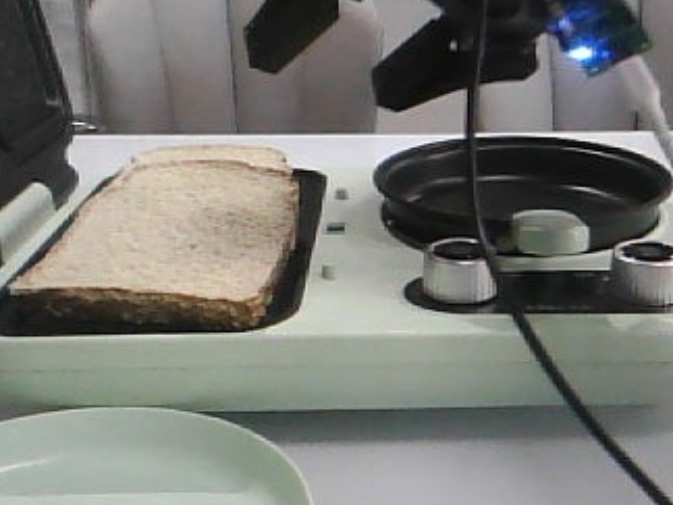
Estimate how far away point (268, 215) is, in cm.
49.8
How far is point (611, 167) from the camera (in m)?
0.613
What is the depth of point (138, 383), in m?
0.426
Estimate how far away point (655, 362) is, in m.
0.426
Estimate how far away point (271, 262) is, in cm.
45.9
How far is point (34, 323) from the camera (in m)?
0.437
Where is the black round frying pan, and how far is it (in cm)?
(482, 183), 64.0 cm
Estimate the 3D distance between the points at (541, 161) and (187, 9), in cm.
129.9
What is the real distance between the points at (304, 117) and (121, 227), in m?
1.385
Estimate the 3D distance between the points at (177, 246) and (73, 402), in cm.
8.6
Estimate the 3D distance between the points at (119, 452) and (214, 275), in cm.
8.6
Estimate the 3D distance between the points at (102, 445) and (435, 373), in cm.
14.5
